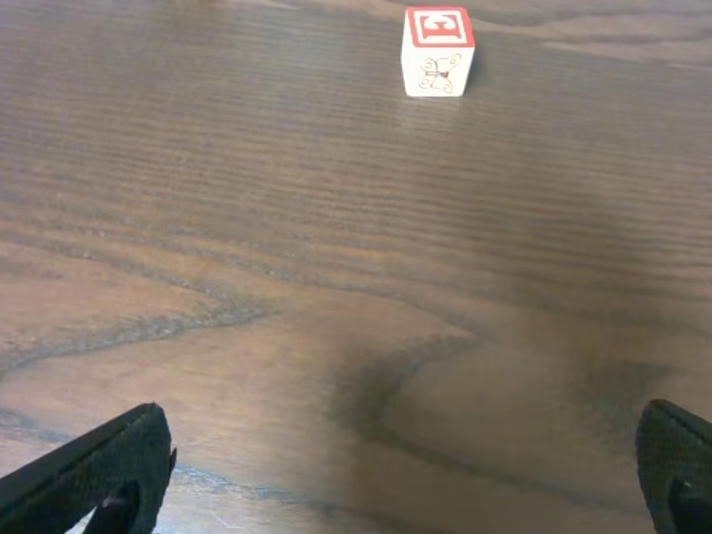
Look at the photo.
What tool-frame translation puts the tip on the cube at (438, 49)? In centimetres, please. Just the number. Positive means right and down and forward.
Answer: (1.8, -7.0, 17.2)
